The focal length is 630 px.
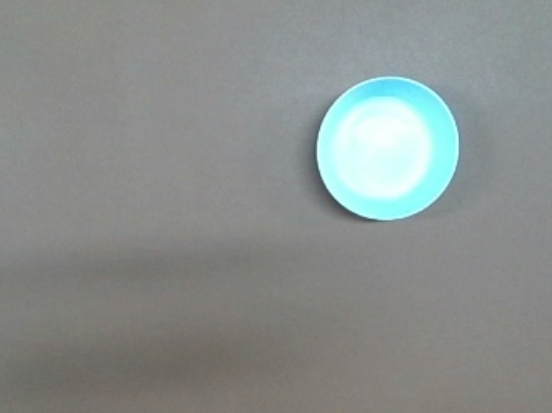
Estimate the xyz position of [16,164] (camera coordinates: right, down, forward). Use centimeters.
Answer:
(-24.7, -3.9, 59.7)

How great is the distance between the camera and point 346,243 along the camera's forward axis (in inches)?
23.30

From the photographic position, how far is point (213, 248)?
0.596m

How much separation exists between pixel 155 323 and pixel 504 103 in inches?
15.19

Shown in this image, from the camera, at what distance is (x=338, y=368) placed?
1.972 feet

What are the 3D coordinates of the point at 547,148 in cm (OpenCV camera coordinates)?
(24.7, -5.1, 57.7)

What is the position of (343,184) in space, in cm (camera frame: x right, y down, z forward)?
(6.2, -1.9, 58.0)

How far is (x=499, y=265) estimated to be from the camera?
587mm

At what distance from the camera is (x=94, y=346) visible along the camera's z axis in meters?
0.608

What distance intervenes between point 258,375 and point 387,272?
162 mm

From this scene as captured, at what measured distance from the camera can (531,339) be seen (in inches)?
23.26

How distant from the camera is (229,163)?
1.934ft

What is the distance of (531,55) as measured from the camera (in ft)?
1.874

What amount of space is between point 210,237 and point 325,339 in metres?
0.150

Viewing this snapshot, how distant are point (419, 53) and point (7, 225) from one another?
0.419m

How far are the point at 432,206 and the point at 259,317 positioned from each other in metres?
0.194

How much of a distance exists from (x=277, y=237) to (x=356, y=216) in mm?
77

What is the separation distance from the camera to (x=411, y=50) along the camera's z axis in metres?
0.575
